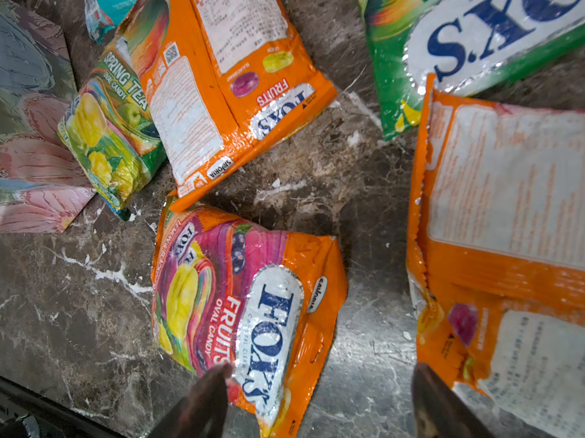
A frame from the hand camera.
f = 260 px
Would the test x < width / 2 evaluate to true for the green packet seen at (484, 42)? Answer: No.
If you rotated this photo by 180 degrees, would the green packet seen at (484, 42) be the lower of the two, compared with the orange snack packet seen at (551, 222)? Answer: Yes.
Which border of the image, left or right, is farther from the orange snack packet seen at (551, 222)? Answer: Left.
